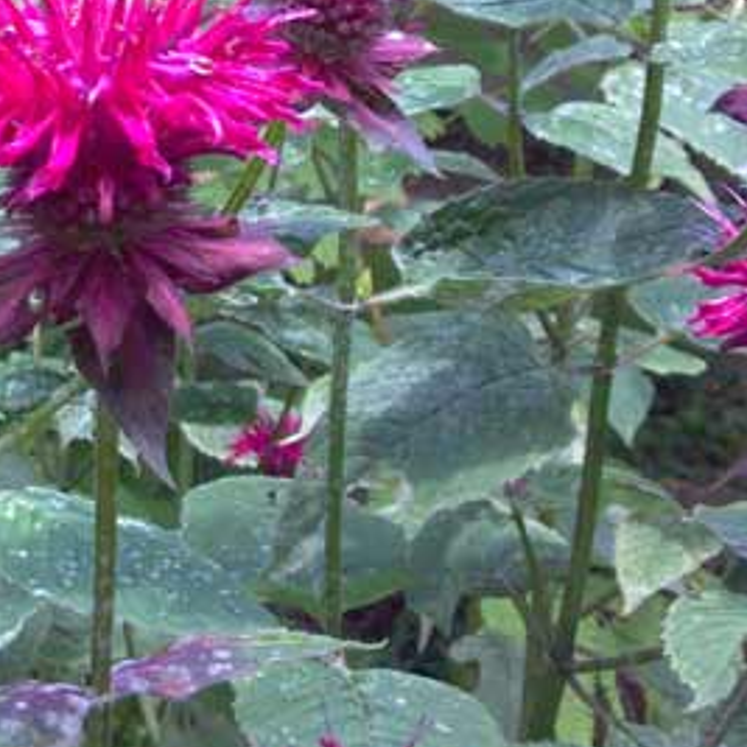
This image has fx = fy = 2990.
What's the actual width across the green stem at (342, 393)?
Answer: 3 mm
how far apart the clump of flowers at (102, 155) and the green stem at (342, 393)
Answer: 137 mm
Tell me how far into the scene the green stem at (342, 393) sits, measured from the camera.
Answer: 586 mm
